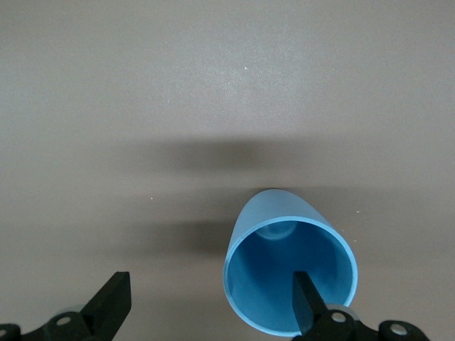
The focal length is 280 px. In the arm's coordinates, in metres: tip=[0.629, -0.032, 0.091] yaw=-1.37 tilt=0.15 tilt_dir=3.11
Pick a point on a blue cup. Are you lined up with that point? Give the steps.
Blue cup: at (281, 237)
Spot straight below the gripper: (222, 211)
Offset right in the picture ≈ 0.058 m
Offset up in the picture ≈ -0.027 m
Picture right, in the arm's axes = (cos(yaw), sin(yaw)) = (cos(-1.37), sin(-1.37)) = (0.199, -0.980)
Picture up, in the arm's axes = (-sin(yaw), cos(yaw)) = (0.980, 0.199)
Move = offset right · picture right + offset up · picture up = 0.058 · (0.199, -0.980) + (-0.027) · (0.980, 0.199) = (-0.015, -0.062) m
Goal = tip + move = (0.629, -0.032) + (-0.015, -0.062) = (0.614, -0.094) m
Distance to move = √((-0.015)² + (-0.062)²) = 0.064 m
Lined up (within 0.02 m)? 0.064 ≥ 0.02, so no
